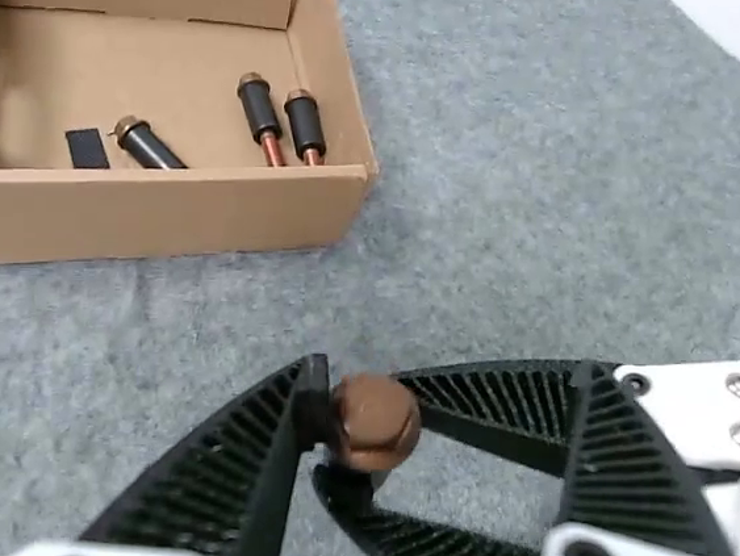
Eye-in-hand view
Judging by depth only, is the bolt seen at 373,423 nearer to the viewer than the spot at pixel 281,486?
no

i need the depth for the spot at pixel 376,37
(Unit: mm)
437 millimetres

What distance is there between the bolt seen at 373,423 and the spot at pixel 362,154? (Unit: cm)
19.7 centimetres

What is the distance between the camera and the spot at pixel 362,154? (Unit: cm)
29.8 centimetres

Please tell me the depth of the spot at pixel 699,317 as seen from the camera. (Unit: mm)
388 millimetres

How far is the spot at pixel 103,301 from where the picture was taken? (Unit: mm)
284 millimetres

